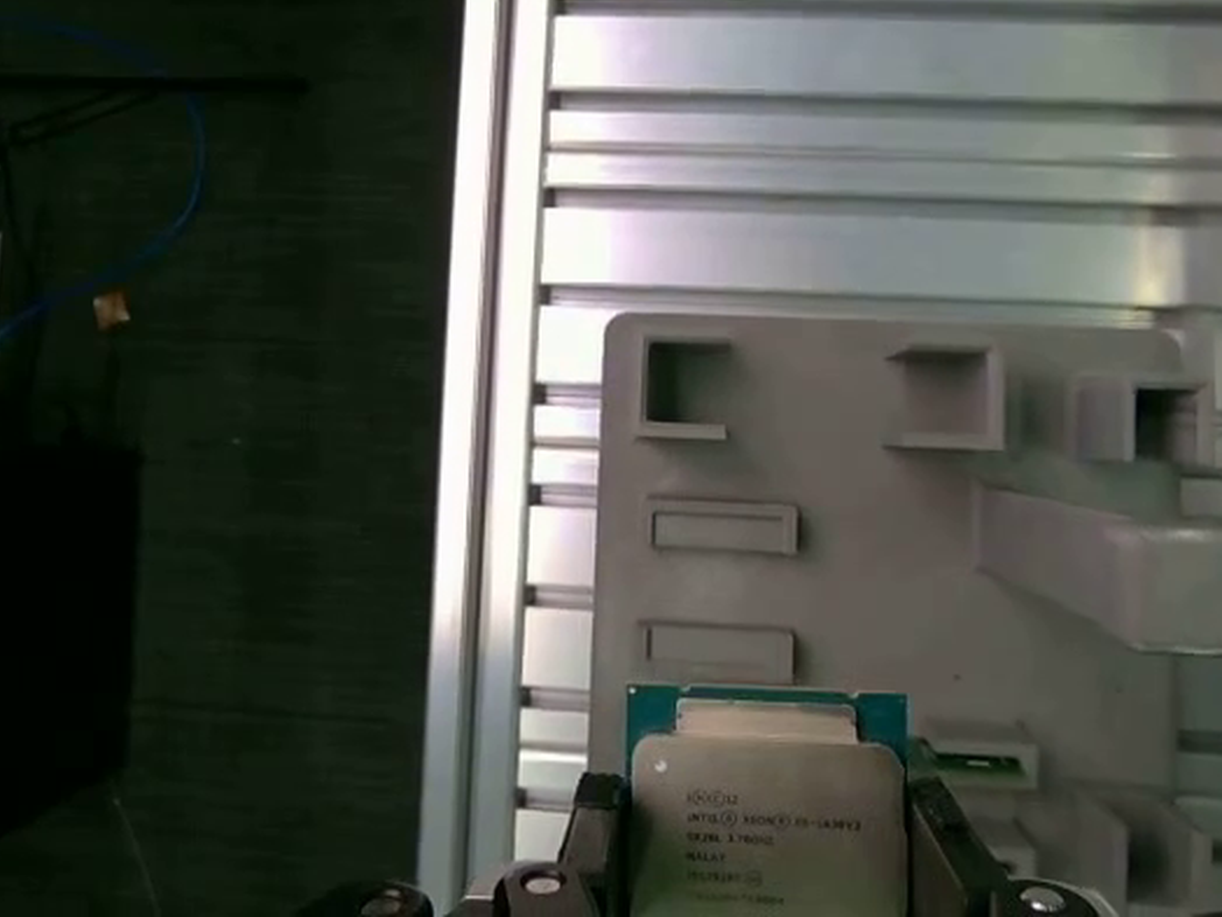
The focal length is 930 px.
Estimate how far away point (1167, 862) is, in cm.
30.7
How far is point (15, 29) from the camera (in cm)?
125.2
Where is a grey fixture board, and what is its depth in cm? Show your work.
Position in the image: (805, 467)
Opposite edges: (917, 721), (930, 327)
Size in pixels = √((930 - 917)² + (721 - 327)²) = 394 px
True size ≈ 14.7 cm
Distance = focal length × true size / size in pixels = 930 × 14.7 / 394 = 34.7 cm
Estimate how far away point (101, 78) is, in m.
1.20
